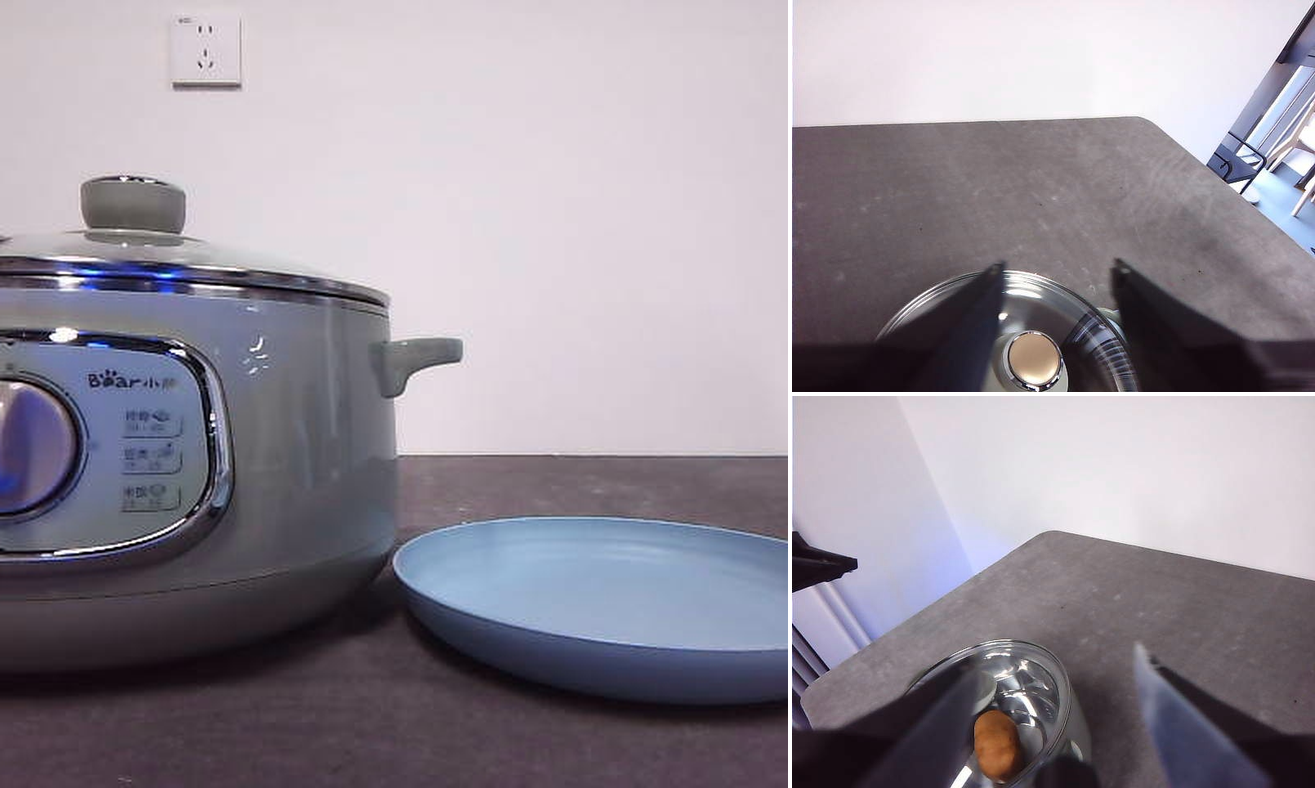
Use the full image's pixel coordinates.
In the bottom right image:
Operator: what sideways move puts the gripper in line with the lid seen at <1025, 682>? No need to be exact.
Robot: Left: 5 cm.
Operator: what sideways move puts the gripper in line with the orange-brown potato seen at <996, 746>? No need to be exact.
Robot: Left: 7 cm.
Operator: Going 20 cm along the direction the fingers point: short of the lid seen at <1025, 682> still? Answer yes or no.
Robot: Yes.
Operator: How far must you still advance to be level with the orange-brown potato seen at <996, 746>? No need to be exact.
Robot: 23 cm.
